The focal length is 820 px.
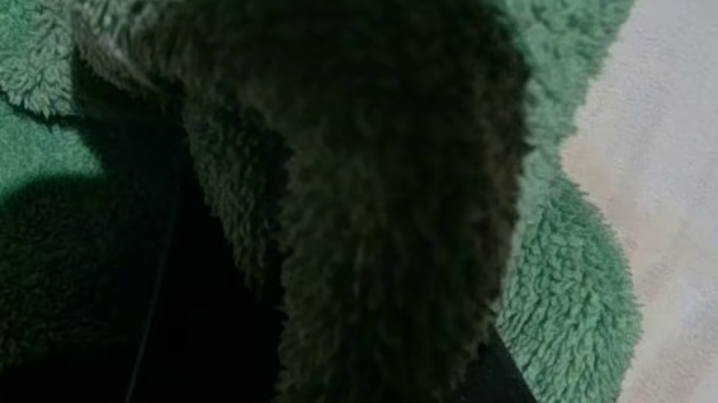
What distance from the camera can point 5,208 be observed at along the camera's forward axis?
0.384 ft

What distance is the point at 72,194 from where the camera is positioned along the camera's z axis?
11.8 cm

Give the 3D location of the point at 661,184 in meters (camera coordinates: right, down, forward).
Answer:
(0.055, -0.003, 0.161)

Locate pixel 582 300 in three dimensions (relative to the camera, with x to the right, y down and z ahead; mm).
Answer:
(33, 15, 129)

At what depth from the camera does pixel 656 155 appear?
0.529 ft

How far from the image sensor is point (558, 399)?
5.10 inches

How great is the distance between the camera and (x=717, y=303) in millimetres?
162

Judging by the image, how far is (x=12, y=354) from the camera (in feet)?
0.383

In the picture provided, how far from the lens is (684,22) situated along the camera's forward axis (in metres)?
0.166

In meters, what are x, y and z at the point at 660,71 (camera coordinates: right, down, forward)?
(0.056, -0.025, 0.163)

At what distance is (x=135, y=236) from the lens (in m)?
0.118

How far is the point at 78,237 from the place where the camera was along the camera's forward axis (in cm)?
11.7
